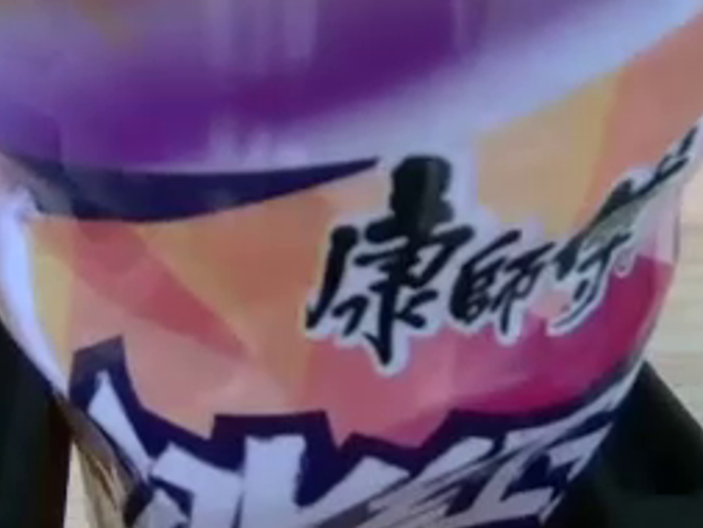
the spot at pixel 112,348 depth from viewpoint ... 6.9 cm
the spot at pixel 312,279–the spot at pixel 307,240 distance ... 0.3 cm
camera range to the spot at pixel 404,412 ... 7.1 cm
